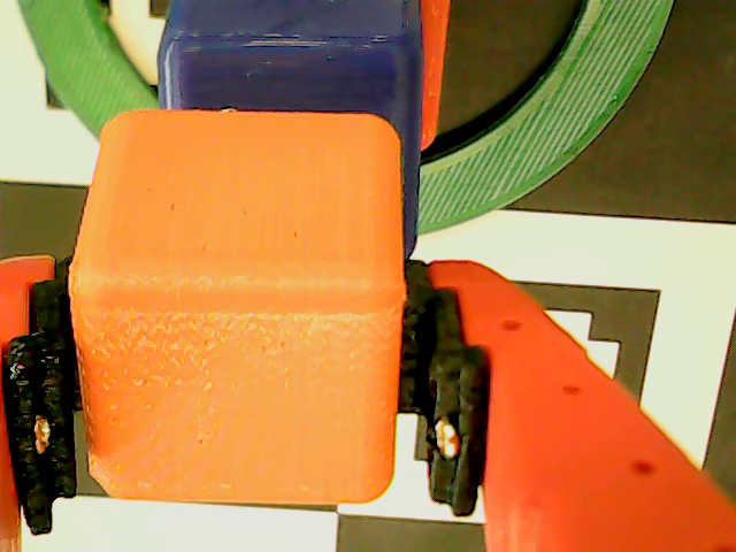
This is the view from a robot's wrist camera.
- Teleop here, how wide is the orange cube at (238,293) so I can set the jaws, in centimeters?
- Width-wise, the orange cube at (238,293) comes in at 4.6 centimeters.
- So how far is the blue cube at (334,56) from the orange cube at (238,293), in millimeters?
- A string stretched from the blue cube at (334,56) to the orange cube at (238,293) would measure 53 millimeters.
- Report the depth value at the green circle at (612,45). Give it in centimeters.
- In camera coordinates, the green circle at (612,45) has a depth of 19.9 centimeters.
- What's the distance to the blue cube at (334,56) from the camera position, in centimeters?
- The depth of the blue cube at (334,56) is 13.4 centimeters.
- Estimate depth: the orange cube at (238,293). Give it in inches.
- In this image, the depth of the orange cube at (238,293) is roughly 4.0 inches.
